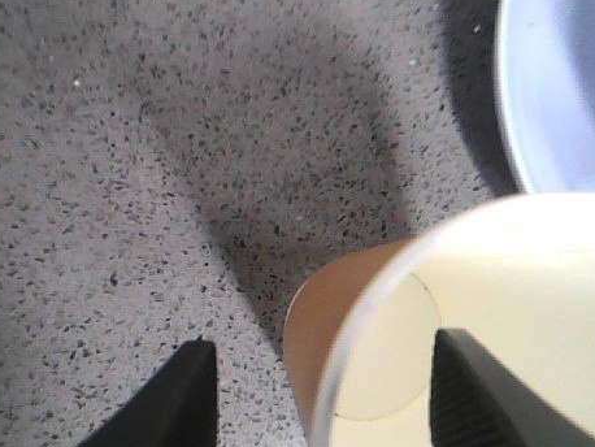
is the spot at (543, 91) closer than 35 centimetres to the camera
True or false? true
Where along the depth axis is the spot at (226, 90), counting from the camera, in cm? around 22.7 centimetres
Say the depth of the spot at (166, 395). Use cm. around 9.4 centimetres
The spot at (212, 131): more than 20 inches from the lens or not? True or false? false
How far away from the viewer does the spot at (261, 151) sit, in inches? around 9.0 inches
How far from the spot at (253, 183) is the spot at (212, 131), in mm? around 23 millimetres
